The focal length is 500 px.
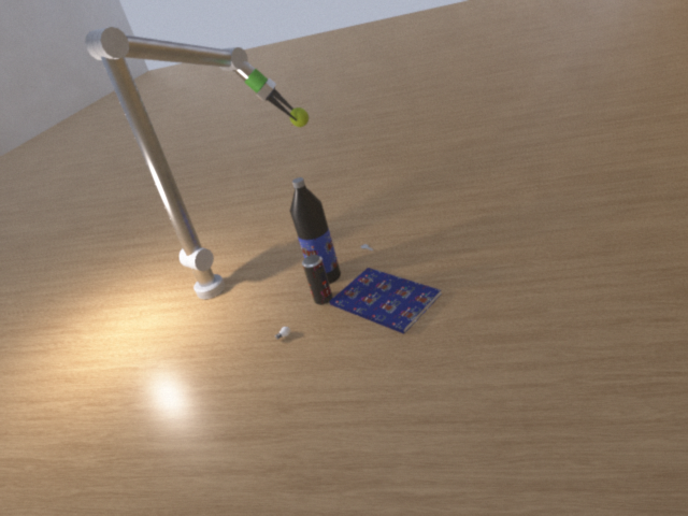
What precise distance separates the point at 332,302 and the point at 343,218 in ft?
1.557

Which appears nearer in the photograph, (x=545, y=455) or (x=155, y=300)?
(x=545, y=455)

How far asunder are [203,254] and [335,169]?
845 millimetres

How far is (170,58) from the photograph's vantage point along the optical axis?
132.1 centimetres

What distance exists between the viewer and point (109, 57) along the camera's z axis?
1.144m

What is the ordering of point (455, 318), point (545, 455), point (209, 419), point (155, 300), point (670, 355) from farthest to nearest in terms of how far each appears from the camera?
point (155, 300), point (455, 318), point (209, 419), point (670, 355), point (545, 455)

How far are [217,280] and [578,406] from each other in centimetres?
102.2

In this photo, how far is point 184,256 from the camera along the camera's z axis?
1443 millimetres

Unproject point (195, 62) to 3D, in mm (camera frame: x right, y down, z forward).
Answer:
(-422, -553, 1418)

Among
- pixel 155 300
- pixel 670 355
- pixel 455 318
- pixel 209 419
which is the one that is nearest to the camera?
pixel 670 355

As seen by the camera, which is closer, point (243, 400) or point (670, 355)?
point (670, 355)

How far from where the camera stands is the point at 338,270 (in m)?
1.425

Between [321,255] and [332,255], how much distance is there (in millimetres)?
38

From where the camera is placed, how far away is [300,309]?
1.353 metres

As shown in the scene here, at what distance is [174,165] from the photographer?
103.54 inches

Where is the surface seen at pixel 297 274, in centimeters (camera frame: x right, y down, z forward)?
(-14.0, 5.0, 149.8)

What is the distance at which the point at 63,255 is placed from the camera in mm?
1987

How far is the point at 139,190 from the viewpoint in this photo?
2.419 m

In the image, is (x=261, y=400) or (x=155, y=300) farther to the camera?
(x=155, y=300)

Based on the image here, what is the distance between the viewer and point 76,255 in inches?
77.17

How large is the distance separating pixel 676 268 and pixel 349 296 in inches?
30.74

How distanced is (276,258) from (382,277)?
400 mm

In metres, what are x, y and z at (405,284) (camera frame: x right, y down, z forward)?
(0.163, 0.069, 1.319)
